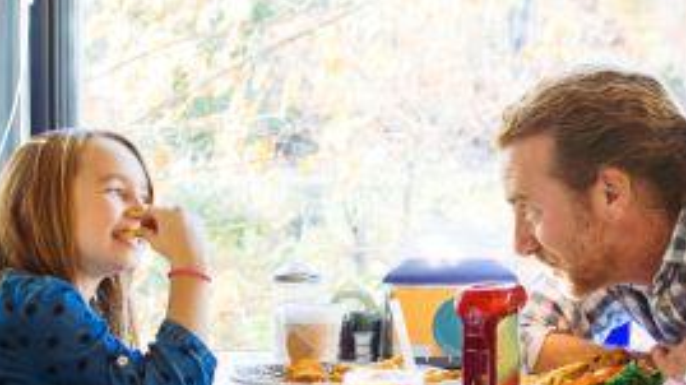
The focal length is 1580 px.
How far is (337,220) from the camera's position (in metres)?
3.78

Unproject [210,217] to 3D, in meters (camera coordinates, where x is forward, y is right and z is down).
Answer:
(3.81, -0.32, 0.06)

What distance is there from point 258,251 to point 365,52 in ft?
1.78

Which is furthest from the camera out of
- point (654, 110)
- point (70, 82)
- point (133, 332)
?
point (70, 82)

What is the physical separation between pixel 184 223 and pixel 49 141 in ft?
0.92

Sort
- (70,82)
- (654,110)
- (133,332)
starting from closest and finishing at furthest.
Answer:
(654,110)
(133,332)
(70,82)

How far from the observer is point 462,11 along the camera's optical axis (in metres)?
3.76

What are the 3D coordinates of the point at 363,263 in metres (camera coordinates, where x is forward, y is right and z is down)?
(3.78, 0.05, 0.17)

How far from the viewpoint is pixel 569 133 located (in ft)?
7.50

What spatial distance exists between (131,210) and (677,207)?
894 mm

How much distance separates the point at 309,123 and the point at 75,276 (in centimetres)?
128

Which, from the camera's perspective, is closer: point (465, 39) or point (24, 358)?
point (24, 358)

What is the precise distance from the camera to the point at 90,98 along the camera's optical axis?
12.5 feet

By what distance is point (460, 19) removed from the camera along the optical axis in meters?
3.76

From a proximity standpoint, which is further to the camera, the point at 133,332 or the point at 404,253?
the point at 404,253

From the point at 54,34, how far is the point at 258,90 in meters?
0.49

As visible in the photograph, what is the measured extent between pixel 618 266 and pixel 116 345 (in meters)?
0.75

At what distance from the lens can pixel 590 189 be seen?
7.52 ft

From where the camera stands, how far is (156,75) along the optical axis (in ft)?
12.5

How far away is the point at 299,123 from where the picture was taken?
379cm

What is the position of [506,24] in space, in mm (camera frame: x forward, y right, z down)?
(3749, 391, -403)

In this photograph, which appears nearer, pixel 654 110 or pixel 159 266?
pixel 654 110

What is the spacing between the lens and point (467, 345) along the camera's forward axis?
192 centimetres
